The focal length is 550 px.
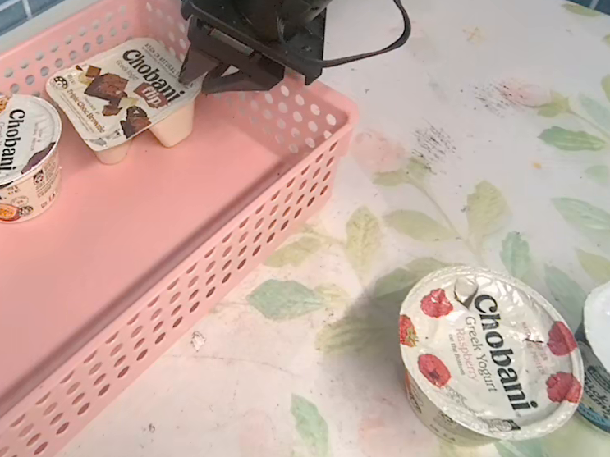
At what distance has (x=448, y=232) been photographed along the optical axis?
1.432 ft

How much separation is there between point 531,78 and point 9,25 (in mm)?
556

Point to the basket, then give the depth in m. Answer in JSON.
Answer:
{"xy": [151, 319], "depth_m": 0.319}

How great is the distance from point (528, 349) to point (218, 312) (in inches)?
7.38

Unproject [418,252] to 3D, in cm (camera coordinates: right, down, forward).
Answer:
(7.9, 1.5, 42.4)

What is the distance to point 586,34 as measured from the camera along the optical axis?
1.950 feet

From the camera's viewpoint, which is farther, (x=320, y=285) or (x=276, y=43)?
(x=320, y=285)

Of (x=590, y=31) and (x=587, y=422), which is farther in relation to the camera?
(x=590, y=31)

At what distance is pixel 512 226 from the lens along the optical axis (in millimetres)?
445

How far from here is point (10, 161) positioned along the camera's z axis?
369mm

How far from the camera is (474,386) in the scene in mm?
323

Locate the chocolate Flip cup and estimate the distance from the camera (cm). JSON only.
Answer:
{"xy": [126, 100], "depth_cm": 41.9}

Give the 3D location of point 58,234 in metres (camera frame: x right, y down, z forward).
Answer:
(-0.190, 0.005, 0.400)

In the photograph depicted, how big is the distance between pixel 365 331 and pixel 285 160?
0.147 metres

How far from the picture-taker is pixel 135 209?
1.374 feet

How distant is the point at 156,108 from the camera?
1.347ft

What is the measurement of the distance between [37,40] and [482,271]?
366 millimetres

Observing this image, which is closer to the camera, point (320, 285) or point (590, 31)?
point (320, 285)

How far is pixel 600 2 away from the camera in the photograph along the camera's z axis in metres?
0.668
